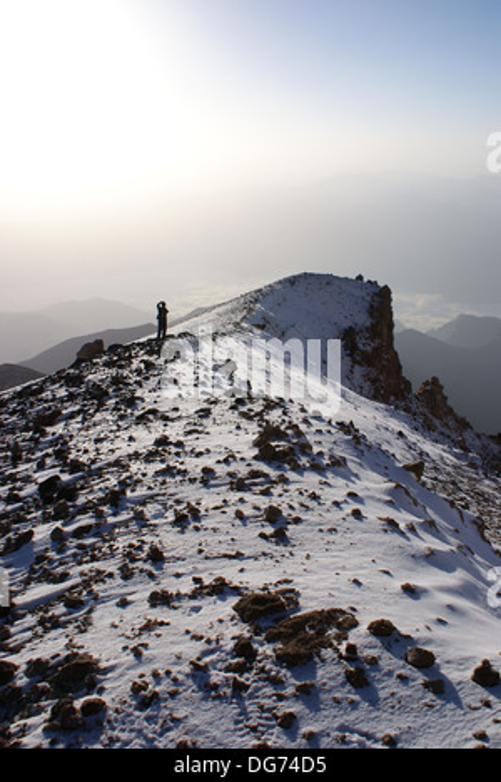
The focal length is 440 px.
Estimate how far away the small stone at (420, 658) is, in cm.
461.3
